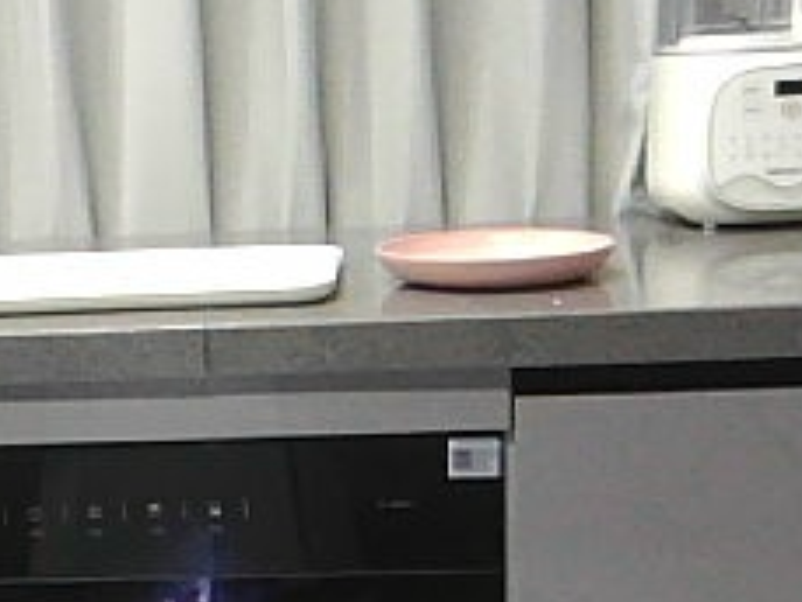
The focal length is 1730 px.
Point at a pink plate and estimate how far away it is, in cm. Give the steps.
Location: (439, 267)
Endpoints: (383, 259), (604, 259)
Size in pixels = 604 - 383 = 221 px
Actual size ≈ 17.4 cm
Depth = focal length · actual size / size in pixels = 1730 · 17.4 / 221 = 136.2 cm
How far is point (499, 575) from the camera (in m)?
1.33
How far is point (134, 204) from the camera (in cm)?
188.9
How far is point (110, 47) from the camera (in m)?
1.87
